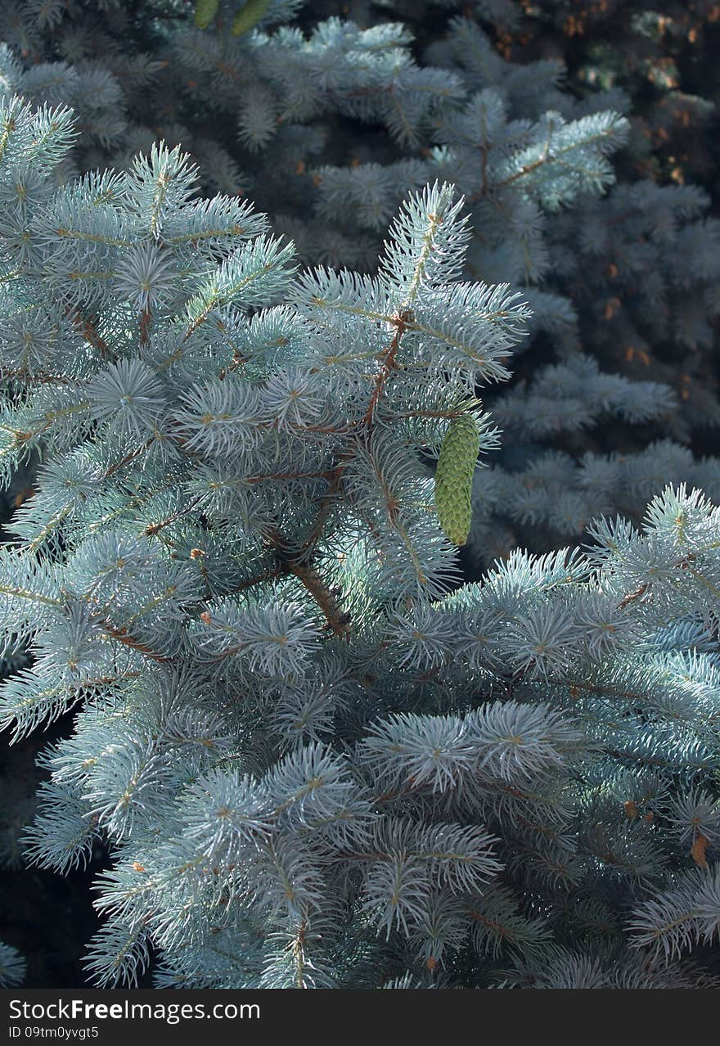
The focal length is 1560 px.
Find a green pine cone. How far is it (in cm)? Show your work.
Location: (456, 478)
Edges: (452, 541), (462, 414)
Apparent size = √((462 − 452)² + (541 − 414)²) = 127 px
Real size ≈ 8.0 cm
Distance from the camera = focal length × real size / apparent size = 1560 × 8.0 / 127 = 98.3 cm
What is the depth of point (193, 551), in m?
1.036
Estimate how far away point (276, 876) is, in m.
0.912
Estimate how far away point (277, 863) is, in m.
0.910
